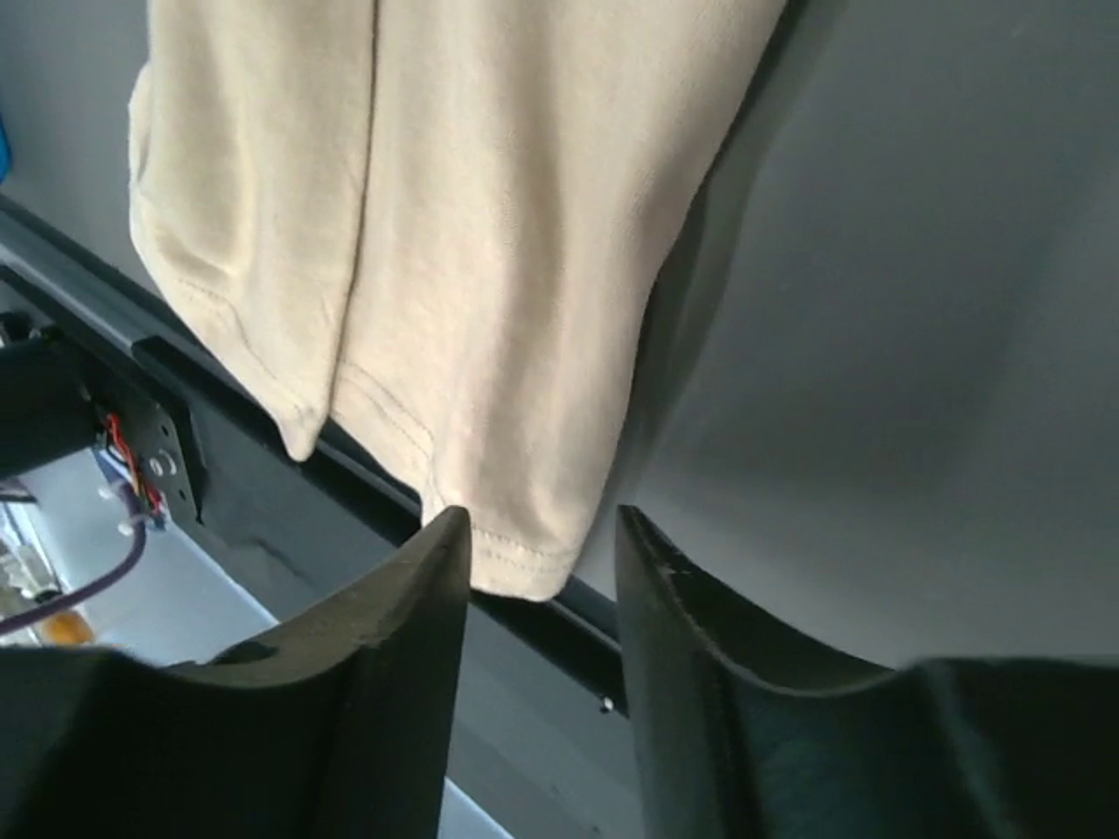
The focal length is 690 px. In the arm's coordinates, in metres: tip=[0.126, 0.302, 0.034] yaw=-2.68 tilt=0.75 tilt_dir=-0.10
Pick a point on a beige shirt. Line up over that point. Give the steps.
Beige shirt: pixel (410, 208)
Where the gripper would land: (591, 481)
Offset right in the picture ~ -0.056 m
Offset up in the picture ~ 0.055 m
Picture right, in the arm's axes = (cos(yaw), sin(yaw)) = (cos(-2.68), sin(-2.68)) = (-0.895, -0.445)
Picture up, in the arm's axes = (-sin(yaw), cos(yaw)) = (0.445, -0.895)
Move = offset right * picture right + offset up * picture up = -0.056 * (-0.895, -0.445) + 0.055 * (0.445, -0.895) = (0.075, -0.024) m
New position = tip + move = (0.126, 0.302) + (0.075, -0.024) = (0.201, 0.278) m
Length of the move = sqrt(0.075**2 + (-0.024)**2) = 0.079 m
Already lined up (within 0.02 m)? 0.079 >= 0.02, so no
